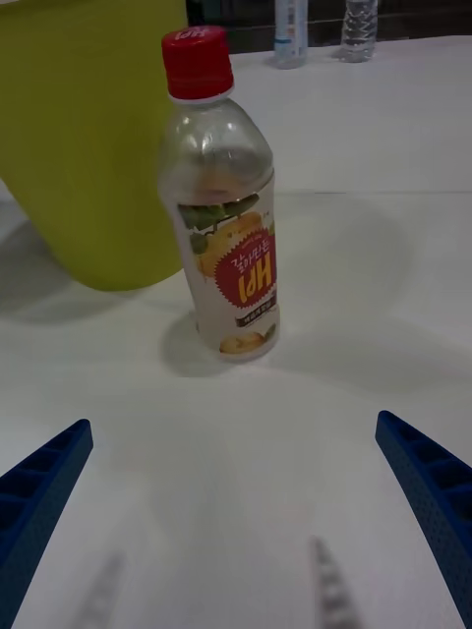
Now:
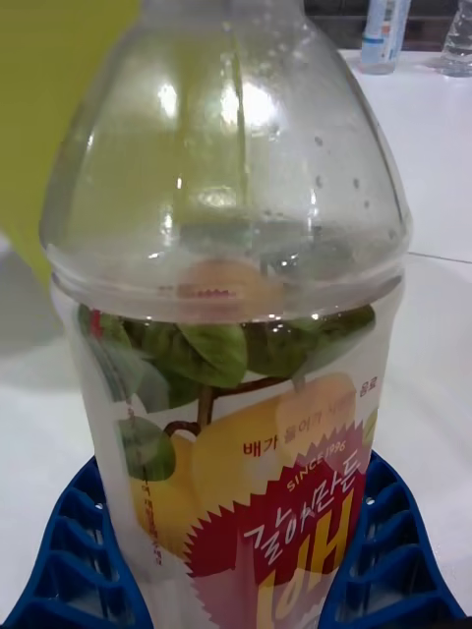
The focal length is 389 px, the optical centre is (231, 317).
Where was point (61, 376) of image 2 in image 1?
[71, 312]
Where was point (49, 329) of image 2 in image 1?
[54, 285]
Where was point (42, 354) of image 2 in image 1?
[53, 301]
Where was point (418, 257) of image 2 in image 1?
[331, 194]
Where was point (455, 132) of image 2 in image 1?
[356, 104]
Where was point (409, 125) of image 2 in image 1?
[320, 103]
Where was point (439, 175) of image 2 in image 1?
[344, 136]
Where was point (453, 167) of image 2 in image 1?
[355, 129]
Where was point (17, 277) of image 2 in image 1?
[18, 256]
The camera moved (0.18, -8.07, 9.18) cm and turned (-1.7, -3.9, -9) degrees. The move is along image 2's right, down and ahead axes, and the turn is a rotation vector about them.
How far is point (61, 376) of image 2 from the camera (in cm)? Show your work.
In image 1: (71, 312)
Lens distortion: small
With the camera's turn undone = (71, 312) rotated by (1.7, 3.9, 9) degrees = (104, 278)
Disparity in y = 278 − 376 = -98 px
Pixels from centre = 278 − 317 = -39 px
Depth = (focal length × move down − pixels from centre × move ahead) / disparity = (389 × (-8.07) − (-39) × 9.18) / (-98) = (-3139.23 − (-358.02)) / (-98) = -2781.21 / (-98) = 28.4 cm
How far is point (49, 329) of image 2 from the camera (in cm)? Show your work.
In image 1: (54, 285)
Lens distortion: small
With the camera's turn undone = (54, 285) rotated by (1.7, 3.9, 9) degrees = (92, 250)
Disparity in y = 250 − 329 = -79 px
Pixels from centre = 250 − 317 = -67 px
Depth = (focal length × move down − pixels from centre × move ahead) / disparity = (389 × (-8.07) − (-67) × 9.18) / (-79) = (-3139.23 − (-615.06)) / (-79) = -2524.17 / (-79) = 32.0 cm
